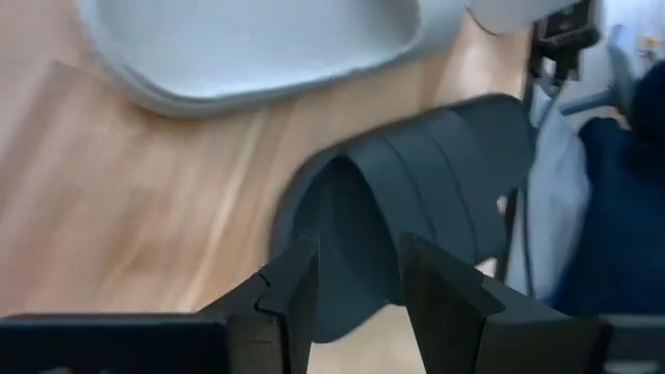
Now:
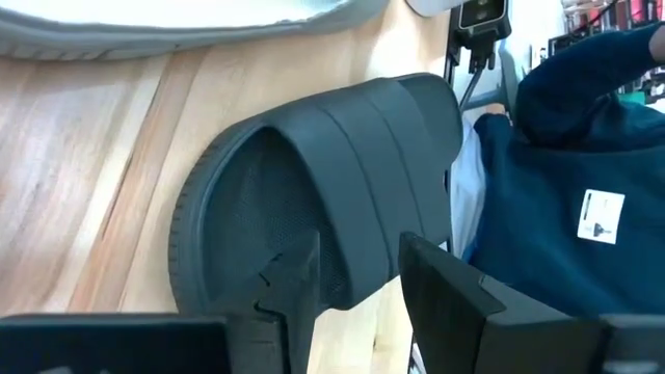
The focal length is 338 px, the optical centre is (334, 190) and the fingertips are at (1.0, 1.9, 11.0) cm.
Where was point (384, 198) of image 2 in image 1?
[440, 214]
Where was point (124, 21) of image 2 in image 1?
[244, 87]
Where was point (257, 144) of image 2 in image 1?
[332, 171]
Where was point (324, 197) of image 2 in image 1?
[386, 214]
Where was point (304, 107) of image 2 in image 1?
[371, 138]
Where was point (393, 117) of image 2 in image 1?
[448, 145]
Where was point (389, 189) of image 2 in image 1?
[444, 206]
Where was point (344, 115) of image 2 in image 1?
[403, 144]
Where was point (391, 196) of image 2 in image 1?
[446, 213]
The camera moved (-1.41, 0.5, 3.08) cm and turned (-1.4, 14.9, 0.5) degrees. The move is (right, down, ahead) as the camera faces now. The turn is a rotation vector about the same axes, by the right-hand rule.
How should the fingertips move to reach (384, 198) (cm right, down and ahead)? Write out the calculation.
Match in image 1: (440, 214)
Lens distortion: small
Without the rotation = (440, 214) rotated by (1.4, -14.9, -0.5) degrees = (349, 204)
Disparity in x = 349 - 384 = -35 px
Pixels from centre = 349 - 334 = 15 px
Depth = (focal length * move right - pixels from centre * move ahead) / disparity = (338 * (-1.41) - 15 * 3.08) / (-35) = (-476.58 - 46.2) / (-35) = -522.78 / (-35) = 14.9 cm
Right of the camera = (x - centre x) * depth / focal length = (384 - 334) * 14.9 / 338 = 2.2 cm
Down from the camera = (y - centre y) * depth / focal length = (198 - 190) * 14.9 / 338 = 0.4 cm
Offset = (right, down, depth) - fingertips = (2.2, 0.4, 14.9) - (1.0, 1.9, 11.0) = (1.2, -1.5, 3.9) cm
Would the fingertips close on that exact spot? no
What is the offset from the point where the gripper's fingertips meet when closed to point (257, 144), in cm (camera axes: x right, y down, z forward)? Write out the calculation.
Match in image 1: (332, 171)
Lens distortion: small
Without the rotation = (332, 171) rotated by (1.4, -14.9, -0.5) degrees = (242, 162)
Disparity in y = 162 - 144 = 18 px
Pixels from centre = 162 - 190 = -28 px
Depth = (focal length * move down - pixels from centre * move ahead) / disparity = (338 * 0.5 - (-28) * 3.08) / 18 = (169 - (-86.24)) / 18 = 255.24 / 18 = 14.2 cm
Right of the camera = (x - centre x) * depth / focal length = (257 - 334) * 14.2 / 338 = -3.2 cm
Down from the camera = (y - centre y) * depth / focal length = (144 - 190) * 14.2 / 338 = -1.9 cm
Offset = (right, down, depth) - fingertips = (-3.2, -1.9, 14.2) - (1.0, 1.9, 11.0) = (-4.2, -3.8, 3.2) cm
Would the fingertips close on that exact spot? no
